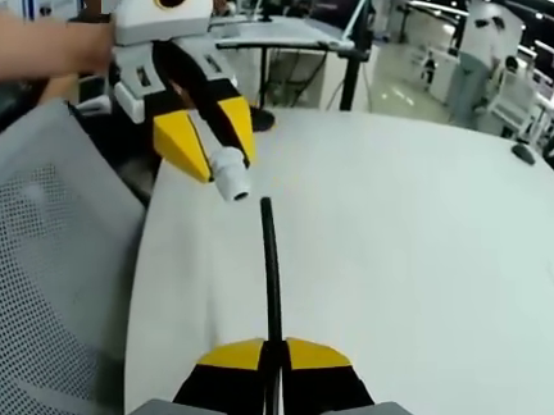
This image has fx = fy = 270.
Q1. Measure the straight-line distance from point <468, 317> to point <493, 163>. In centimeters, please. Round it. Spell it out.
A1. forty-seven centimetres

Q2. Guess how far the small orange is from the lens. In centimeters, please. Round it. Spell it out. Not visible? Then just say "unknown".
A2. unknown

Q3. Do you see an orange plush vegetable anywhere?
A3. no

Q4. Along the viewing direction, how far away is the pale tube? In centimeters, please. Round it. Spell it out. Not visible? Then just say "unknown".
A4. fourteen centimetres

